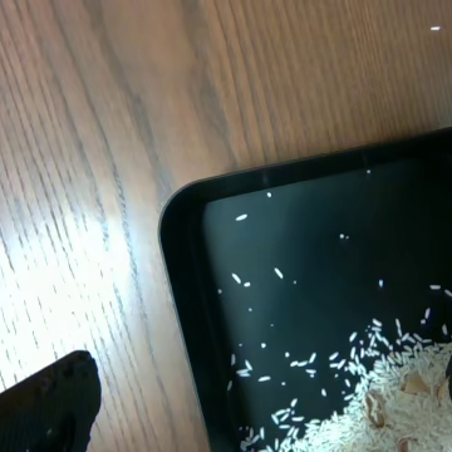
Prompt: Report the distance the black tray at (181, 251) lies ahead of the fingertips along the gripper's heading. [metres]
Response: 0.121 metres.

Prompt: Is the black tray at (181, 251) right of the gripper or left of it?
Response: I'd say left.

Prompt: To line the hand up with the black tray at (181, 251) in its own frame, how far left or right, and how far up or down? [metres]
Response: The gripper should go 0.049 metres left and 0.037 metres down.

